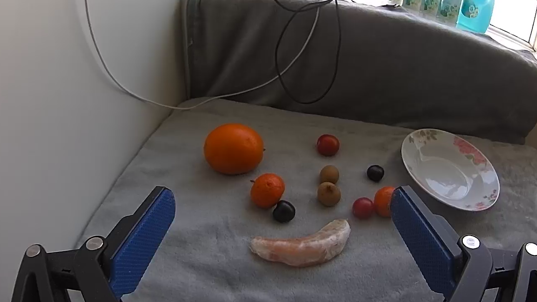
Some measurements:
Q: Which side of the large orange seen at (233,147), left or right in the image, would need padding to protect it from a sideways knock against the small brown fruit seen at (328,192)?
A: Right.
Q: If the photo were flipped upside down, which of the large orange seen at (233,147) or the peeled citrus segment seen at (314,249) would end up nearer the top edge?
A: The peeled citrus segment.
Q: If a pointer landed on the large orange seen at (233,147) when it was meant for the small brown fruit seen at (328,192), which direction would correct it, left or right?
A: Right.
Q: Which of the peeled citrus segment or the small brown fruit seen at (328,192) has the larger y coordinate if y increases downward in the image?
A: The peeled citrus segment.
